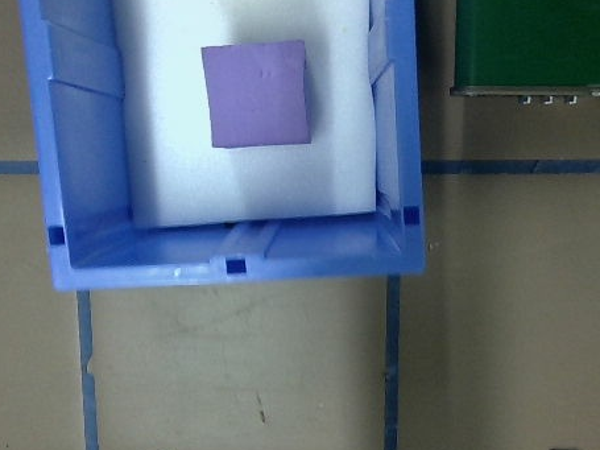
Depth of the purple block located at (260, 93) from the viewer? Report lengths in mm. 319 millimeters
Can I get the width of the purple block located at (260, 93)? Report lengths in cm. 5.1 centimeters
